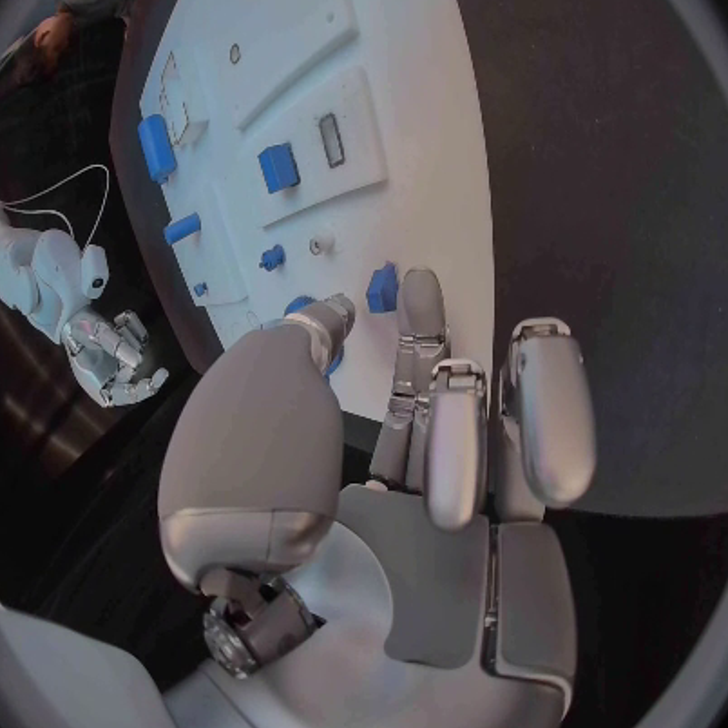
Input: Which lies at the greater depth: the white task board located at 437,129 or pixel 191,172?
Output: pixel 191,172
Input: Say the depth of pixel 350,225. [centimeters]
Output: 14.6
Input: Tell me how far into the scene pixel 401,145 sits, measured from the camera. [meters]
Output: 0.107
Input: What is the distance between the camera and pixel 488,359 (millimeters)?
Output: 147
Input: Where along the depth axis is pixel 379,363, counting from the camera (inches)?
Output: 7.6
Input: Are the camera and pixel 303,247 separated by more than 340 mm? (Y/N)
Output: N
